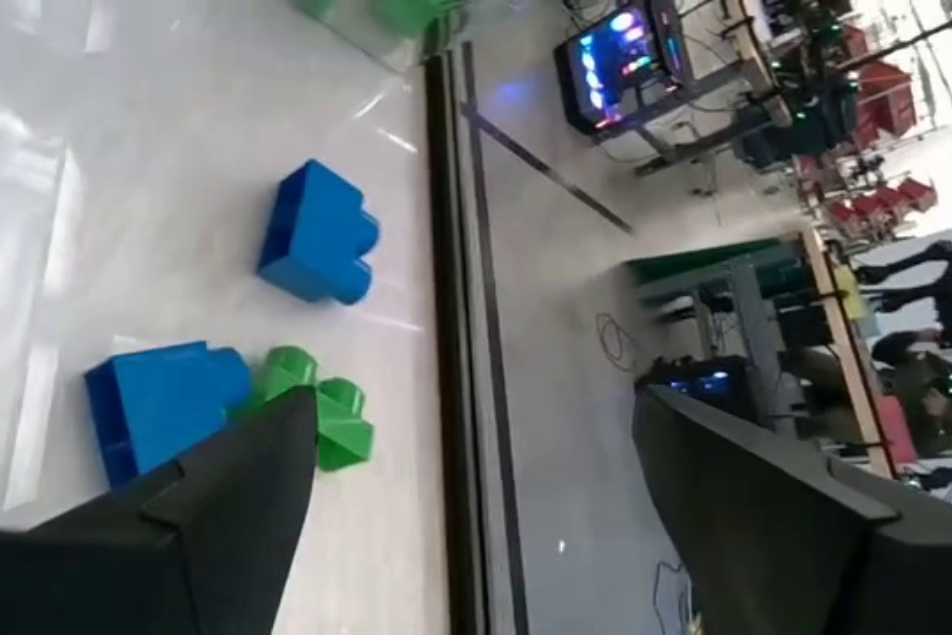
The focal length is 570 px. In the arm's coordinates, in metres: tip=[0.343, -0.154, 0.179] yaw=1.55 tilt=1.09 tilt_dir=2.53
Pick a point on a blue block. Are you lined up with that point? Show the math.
Blue block: pixel (321, 235)
Where the gripper would land, going straight down: (104, 508)
Offset right in the picture ≈ 0.060 m
Offset up in the picture ≈ 0.138 m
Picture right, in the arm's axes = (cos(yaw), sin(yaw)) = (cos(1.55), sin(1.55)) = (0.021, 1.000)
Picture up, in the arm's axes = (-sin(yaw), cos(yaw)) = (-1.000, 0.021)
Move = offset right × picture right + offset up × picture up = 0.060 × (0.021, 1.000) + 0.138 × (-1.000, 0.021) = (-0.137, 0.063) m
Target = tip + move = (0.343, -0.154) + (-0.137, 0.063) = (0.206, -0.091) m
Length of the move = √((-0.137)² + 0.063²) = 0.151 m
Lined up (within 0.02 m)? 0.151 ≥ 0.02, so no
